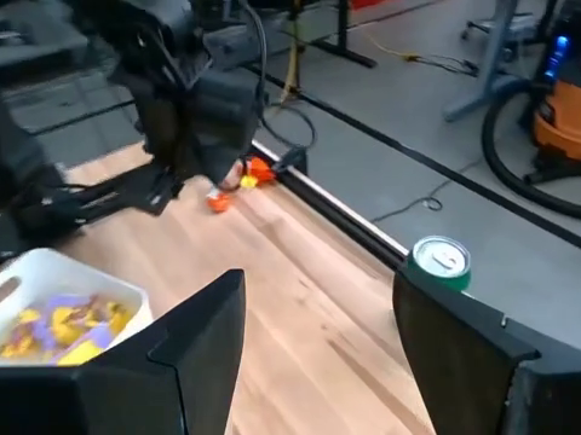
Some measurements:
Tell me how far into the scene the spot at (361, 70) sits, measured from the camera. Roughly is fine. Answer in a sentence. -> It's 3.1 m away.
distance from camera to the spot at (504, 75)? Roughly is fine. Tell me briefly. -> 2.7 m or so.
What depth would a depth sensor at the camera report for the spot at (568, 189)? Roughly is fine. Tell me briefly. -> About 2.0 m.
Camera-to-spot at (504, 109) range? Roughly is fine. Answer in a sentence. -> I'd estimate 2.4 m.
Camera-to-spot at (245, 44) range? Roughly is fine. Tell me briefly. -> Estimated at 3.5 m.
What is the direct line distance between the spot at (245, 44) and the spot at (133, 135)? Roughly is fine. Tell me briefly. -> Roughly 1.6 m in a straight line.
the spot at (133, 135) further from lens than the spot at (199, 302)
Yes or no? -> yes
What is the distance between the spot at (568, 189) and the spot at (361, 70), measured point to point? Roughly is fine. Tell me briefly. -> 1.8 m
